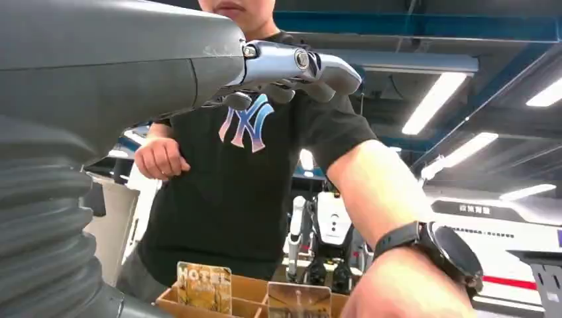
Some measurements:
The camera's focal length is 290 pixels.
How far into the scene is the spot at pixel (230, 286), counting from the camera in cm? 25
